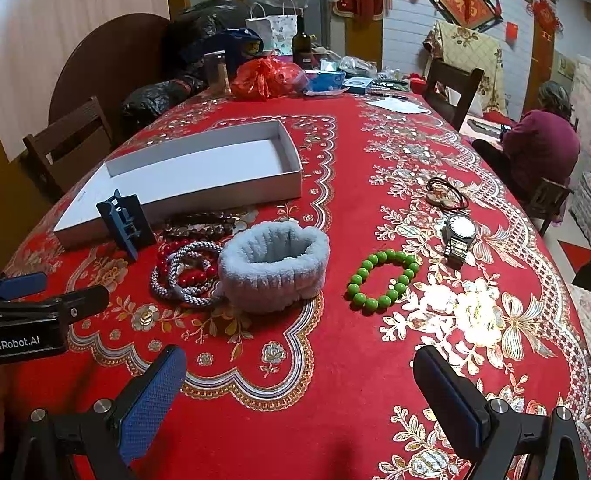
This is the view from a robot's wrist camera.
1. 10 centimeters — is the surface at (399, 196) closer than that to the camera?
No.
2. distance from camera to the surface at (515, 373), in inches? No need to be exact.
That's 5 inches.
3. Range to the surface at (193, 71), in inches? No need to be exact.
Its depth is about 45 inches.
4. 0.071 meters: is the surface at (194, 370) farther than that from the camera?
Yes.
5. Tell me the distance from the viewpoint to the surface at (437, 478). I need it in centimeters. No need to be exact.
About 9 centimeters from the camera.
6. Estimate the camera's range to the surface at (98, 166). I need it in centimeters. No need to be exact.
Maybe 50 centimeters.
